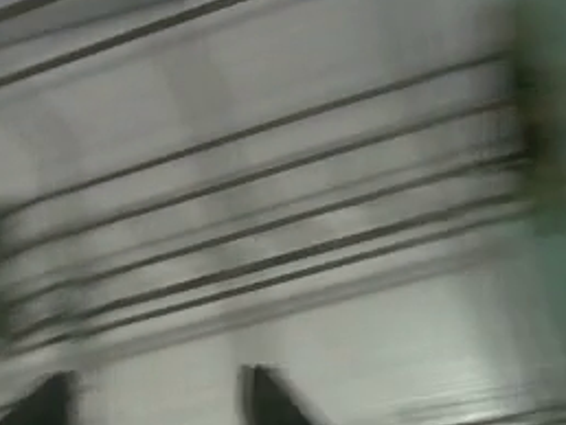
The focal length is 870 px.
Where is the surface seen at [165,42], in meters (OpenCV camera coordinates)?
(-0.070, -0.100, 0.515)

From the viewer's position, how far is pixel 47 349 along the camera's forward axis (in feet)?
1.466

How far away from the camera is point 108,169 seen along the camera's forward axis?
486 millimetres

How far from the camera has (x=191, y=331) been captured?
17.11 inches

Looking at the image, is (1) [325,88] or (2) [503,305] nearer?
(2) [503,305]

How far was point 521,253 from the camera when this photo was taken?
41.2 centimetres

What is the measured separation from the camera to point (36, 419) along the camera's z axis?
0.377ft

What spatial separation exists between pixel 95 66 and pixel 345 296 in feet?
0.705

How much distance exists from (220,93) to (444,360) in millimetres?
194

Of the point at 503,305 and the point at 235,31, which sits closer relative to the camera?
the point at 503,305

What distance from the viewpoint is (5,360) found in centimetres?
45.1

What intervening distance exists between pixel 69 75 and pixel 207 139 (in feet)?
0.354

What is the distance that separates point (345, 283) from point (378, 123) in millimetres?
88

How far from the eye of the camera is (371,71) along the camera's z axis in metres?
0.474

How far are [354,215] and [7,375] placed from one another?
20.1 centimetres

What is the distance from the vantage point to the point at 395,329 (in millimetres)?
412

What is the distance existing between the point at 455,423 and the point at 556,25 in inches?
7.15

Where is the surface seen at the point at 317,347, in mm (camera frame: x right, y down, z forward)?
(16, 65, 417)

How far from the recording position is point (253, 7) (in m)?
0.510

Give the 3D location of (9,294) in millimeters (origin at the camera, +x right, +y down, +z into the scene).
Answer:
(-150, 45, 464)
